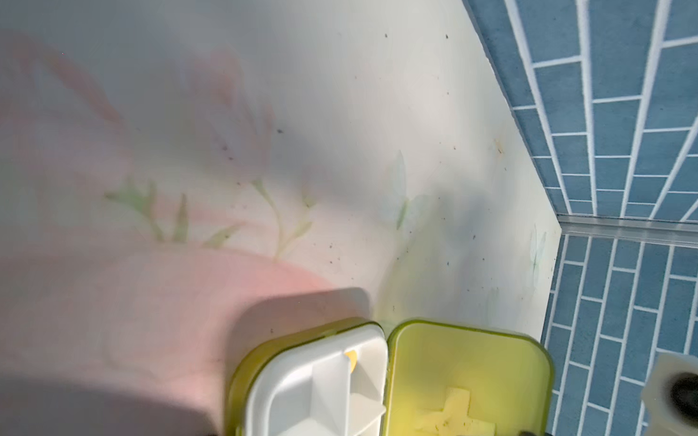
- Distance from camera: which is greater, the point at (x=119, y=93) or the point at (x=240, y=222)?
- The point at (x=240, y=222)
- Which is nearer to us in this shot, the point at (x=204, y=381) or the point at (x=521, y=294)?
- The point at (x=204, y=381)
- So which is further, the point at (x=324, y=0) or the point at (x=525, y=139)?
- The point at (x=525, y=139)
